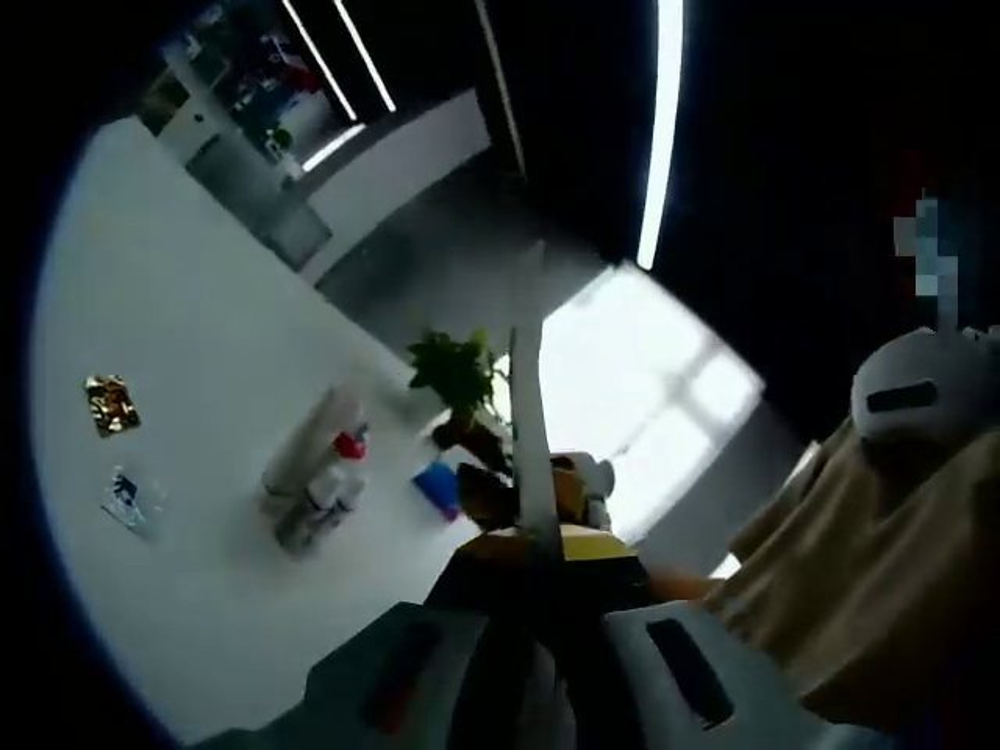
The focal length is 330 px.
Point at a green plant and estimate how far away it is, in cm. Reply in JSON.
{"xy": [457, 367], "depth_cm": 106.5}
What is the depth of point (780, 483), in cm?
206.0
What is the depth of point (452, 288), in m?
2.774
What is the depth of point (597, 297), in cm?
267.1
